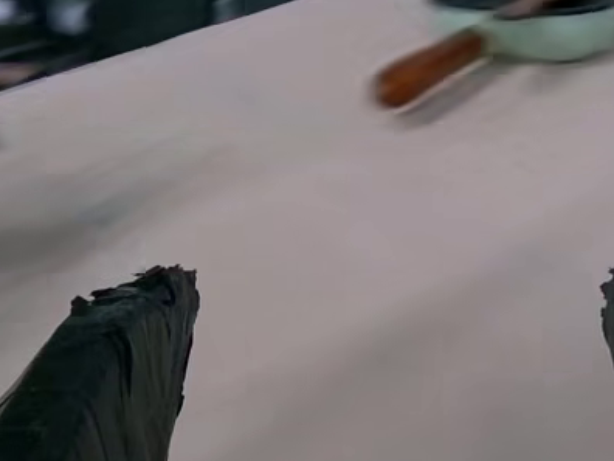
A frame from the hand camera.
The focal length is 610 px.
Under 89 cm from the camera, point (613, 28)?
Yes
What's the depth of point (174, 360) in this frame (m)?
0.090
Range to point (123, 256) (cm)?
33.3
